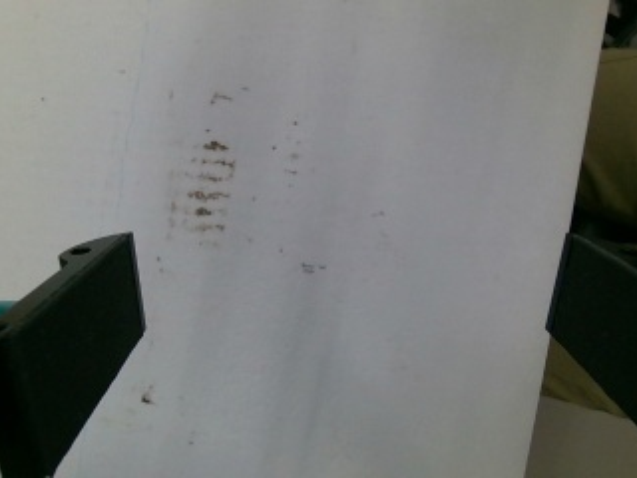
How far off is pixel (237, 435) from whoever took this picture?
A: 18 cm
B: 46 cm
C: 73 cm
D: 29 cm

D

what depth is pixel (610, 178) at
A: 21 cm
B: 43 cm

B

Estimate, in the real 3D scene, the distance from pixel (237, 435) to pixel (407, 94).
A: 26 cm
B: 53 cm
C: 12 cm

A

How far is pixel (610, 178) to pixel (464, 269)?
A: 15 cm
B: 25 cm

B

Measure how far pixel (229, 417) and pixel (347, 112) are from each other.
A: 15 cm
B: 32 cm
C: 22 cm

C

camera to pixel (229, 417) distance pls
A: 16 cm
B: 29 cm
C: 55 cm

B

